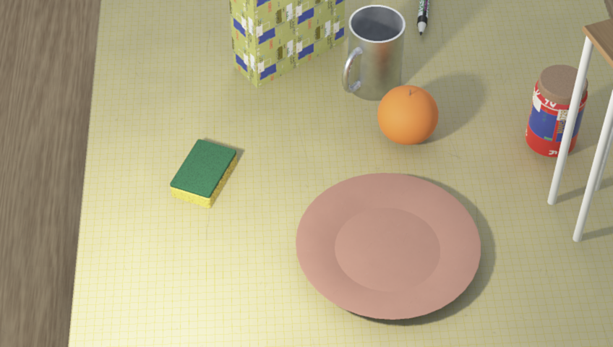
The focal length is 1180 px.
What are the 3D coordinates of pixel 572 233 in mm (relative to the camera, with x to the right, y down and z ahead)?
(349, 78, 1548)

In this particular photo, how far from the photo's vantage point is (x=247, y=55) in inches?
66.89

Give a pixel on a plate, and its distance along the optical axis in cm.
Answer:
(388, 246), 152.9 cm

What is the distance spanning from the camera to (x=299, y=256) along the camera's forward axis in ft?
4.929

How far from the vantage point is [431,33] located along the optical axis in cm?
180.4

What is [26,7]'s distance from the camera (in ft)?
9.786

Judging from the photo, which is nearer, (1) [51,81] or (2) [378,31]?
(2) [378,31]

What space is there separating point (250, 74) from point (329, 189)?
24.8 cm

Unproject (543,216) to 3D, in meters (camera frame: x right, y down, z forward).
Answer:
(0.314, 0.057, 1.566)

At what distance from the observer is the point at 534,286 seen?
149.1cm

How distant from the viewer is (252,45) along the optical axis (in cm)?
166.9

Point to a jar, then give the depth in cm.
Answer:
(553, 110), 156.2 cm

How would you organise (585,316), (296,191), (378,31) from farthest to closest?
(378,31)
(296,191)
(585,316)

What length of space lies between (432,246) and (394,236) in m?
0.052

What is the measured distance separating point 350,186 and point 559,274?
0.296 metres

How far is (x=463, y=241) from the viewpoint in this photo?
4.996 ft

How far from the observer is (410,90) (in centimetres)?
159.9

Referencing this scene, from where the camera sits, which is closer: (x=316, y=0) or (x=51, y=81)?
(x=316, y=0)

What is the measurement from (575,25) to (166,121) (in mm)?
646
